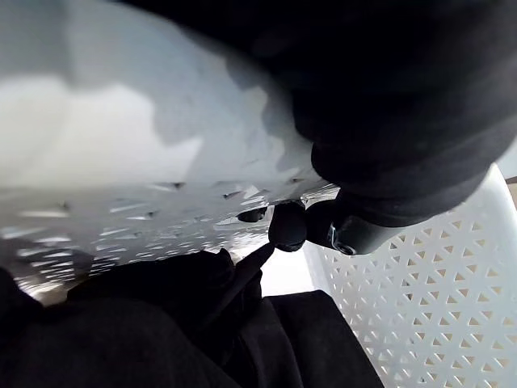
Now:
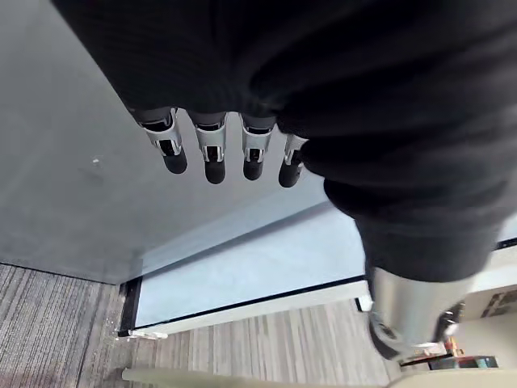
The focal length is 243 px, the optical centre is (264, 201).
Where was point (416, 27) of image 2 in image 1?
on the gripper
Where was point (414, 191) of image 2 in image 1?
on the gripper
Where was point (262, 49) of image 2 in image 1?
on the gripper
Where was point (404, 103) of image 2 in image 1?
on the gripper
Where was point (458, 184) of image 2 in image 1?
on the gripper
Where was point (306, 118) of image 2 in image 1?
on the gripper
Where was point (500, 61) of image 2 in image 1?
on the gripper
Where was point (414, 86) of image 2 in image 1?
on the gripper
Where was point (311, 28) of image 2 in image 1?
on the gripper
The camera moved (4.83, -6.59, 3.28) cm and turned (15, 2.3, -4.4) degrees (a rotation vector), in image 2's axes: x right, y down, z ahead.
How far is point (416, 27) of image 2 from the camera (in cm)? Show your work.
Match in image 1: it moves with the camera, so can't triangulate
Depth ~ 4.3 cm
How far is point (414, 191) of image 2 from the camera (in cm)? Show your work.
Match in image 1: it moves with the camera, so can't triangulate
Depth ~ 6.7 cm
